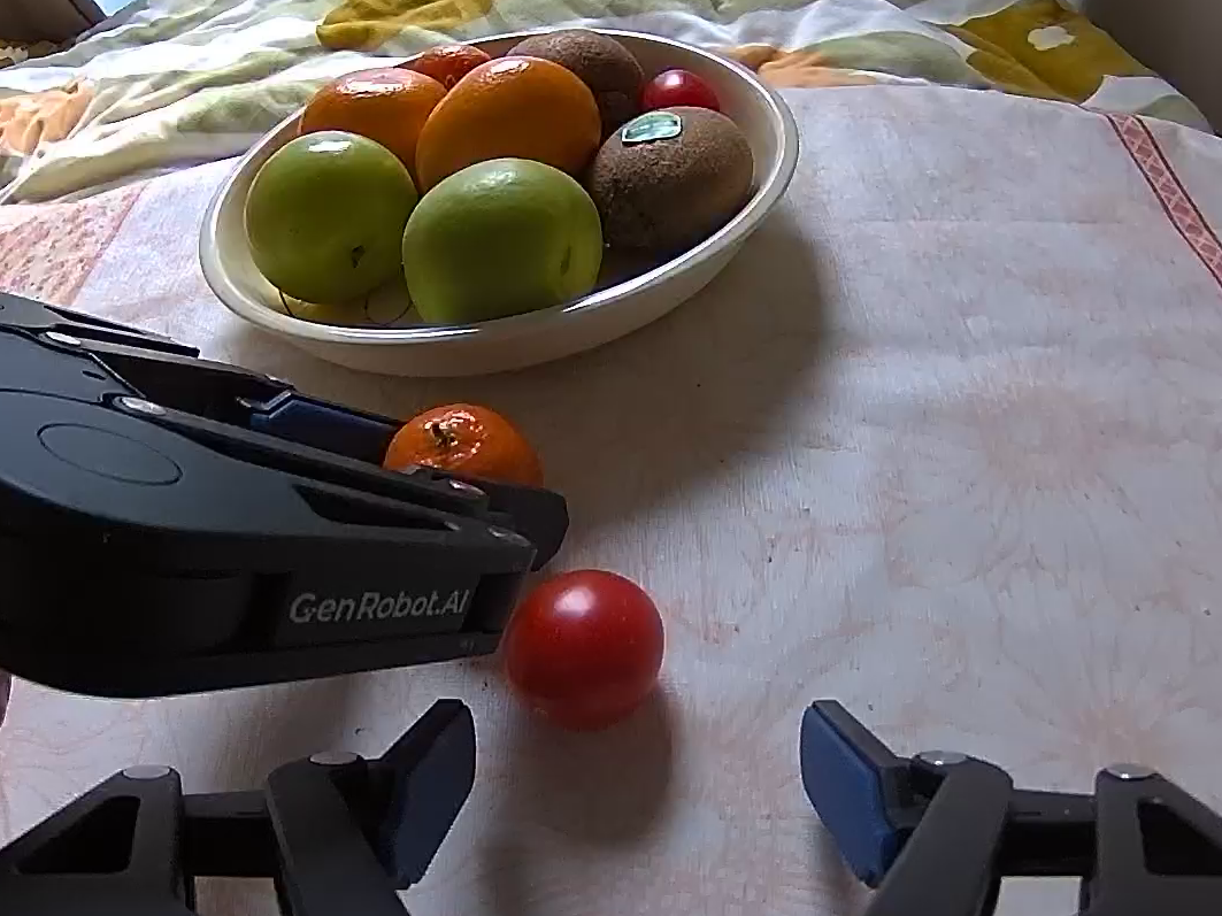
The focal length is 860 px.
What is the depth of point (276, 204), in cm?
23.0
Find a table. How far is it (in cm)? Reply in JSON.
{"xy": [1020, 407], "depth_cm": 22.2}
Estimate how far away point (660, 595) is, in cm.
19.6
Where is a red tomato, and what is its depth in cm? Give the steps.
Pixel: (584, 646)
Edge pixels: (531, 707), (641, 588)
Size in the image = sqrt((641 - 531)^2 + (707 - 588)^2) = 162 px
Physical size ≈ 3.2 cm
Depth = focal length * physical size / size in the image = 860 * 3.2 / 162 = 17.0 cm
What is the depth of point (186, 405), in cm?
15.9
